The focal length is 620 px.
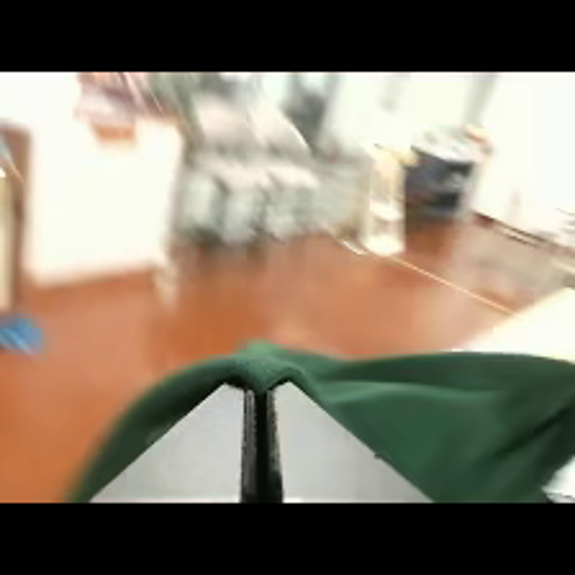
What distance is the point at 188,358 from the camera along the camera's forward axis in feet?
4.83
